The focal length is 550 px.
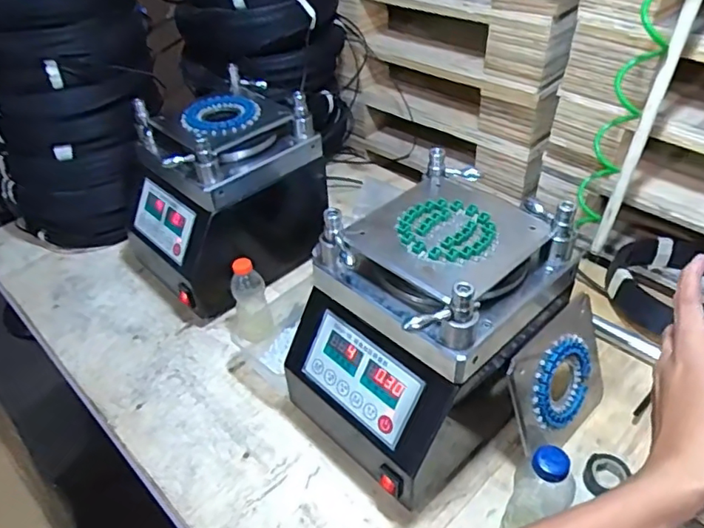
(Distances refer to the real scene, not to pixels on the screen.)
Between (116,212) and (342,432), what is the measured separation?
0.716m

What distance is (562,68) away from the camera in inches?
39.01

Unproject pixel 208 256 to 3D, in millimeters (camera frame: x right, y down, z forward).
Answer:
(-222, -10, 854)

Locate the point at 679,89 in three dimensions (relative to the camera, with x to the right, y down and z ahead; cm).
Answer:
(56.2, -29.9, 97.1)

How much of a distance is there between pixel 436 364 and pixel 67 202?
859mm

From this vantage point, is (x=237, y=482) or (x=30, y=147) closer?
(x=237, y=482)

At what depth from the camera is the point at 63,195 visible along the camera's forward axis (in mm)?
1052

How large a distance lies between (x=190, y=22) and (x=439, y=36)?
574 mm

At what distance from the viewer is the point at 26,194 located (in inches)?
40.05

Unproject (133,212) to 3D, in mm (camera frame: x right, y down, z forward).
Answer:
(-374, -87, 940)

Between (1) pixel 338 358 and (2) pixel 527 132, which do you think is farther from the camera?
(2) pixel 527 132

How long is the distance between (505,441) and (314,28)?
861 millimetres

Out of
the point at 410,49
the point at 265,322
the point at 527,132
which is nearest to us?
the point at 265,322

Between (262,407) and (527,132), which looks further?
(527,132)

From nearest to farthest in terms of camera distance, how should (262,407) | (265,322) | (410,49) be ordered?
1. (262,407)
2. (265,322)
3. (410,49)

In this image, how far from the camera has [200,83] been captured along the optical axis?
4.046ft

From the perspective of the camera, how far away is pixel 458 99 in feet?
4.204

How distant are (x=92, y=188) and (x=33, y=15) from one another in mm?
309

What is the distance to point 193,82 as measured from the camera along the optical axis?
122.6 centimetres

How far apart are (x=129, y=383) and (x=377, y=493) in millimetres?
410

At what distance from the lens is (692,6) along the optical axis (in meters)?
0.731

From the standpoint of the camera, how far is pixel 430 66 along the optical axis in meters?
1.243

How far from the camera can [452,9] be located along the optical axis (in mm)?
1068
